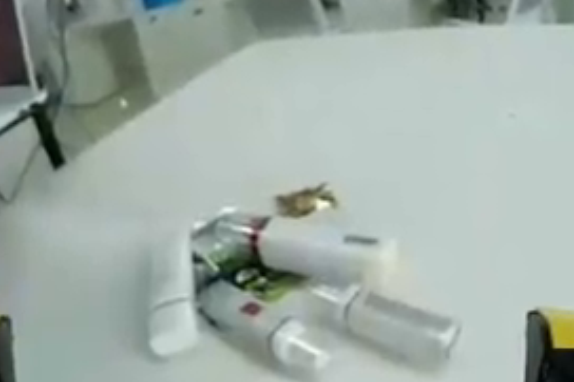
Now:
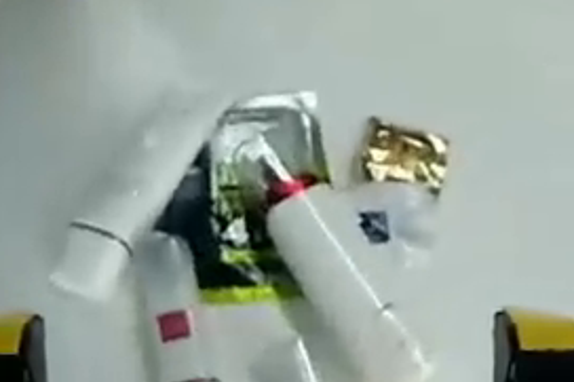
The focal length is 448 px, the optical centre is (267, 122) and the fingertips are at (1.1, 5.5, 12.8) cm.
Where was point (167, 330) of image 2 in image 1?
[250, 311]
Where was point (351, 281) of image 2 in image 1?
[331, 251]
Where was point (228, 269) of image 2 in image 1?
[254, 290]
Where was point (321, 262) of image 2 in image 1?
[306, 253]
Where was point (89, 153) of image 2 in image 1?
[117, 291]
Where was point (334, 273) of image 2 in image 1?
[318, 253]
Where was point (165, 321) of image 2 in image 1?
[246, 309]
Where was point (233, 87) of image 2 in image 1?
[183, 220]
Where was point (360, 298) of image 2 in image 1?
[343, 255]
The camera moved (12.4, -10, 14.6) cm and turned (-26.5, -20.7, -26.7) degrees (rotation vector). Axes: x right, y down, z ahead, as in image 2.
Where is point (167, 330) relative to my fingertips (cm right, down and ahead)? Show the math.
Match in image 1: (250, 311)
Lens distortion: large, but it mostly cancels out here
With the camera's turn undone = (250, 311) rotated by (26.5, 20.7, 26.7) degrees = (375, 112)
Disparity in y = 112 − 330 = -218 px
Pixels from centre = 112 − 122 = -10 px
Depth = (focal length × move down − pixels from centre × move ahead) ÷ disparity = (448 × (-10) − (-10) × 14.6) ÷ (-218) = (-4480 − (-146)) ÷ (-218) = -4334 ÷ (-218) = 19.9 cm
Right of the camera ≈ -4.9 cm
Down from the camera ≈ 10.2 cm
From the fingertips = (right, down, depth) − fingertips = (-4.9, 10.2, 19.9) − (1.1, 5.5, 12.8) = (-6.0, 4.7, 7.1) cm
Is that point where the fingertips would close? no
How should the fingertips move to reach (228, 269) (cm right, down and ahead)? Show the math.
Match in image 1: (254, 290)
Lens distortion: small
With the camera's turn undone = (254, 290) rotated by (26.5, 20.7, 26.7) degrees = (388, 97)
Disparity in y = 97 − 269 = -172 px
Pixels from centre = 97 − 122 = -25 px
Depth = (focal length × move down − pixels from centre × move ahead) ÷ disparity = (448 × (-10) − (-25) × 14.6) ÷ (-172) = (-4480 − (-365)) ÷ (-172) = -4115 ÷ (-172) = 23.9 cm
Right of the camera ≈ -2.1 cm
Down from the camera ≈ 8.2 cm
From the fingertips = (right, down, depth) − fingertips = (-2.1, 8.2, 23.9) − (1.1, 5.5, 12.8) = (-3.2, 2.7, 11.1) cm
Is that point where the fingertips would close? no
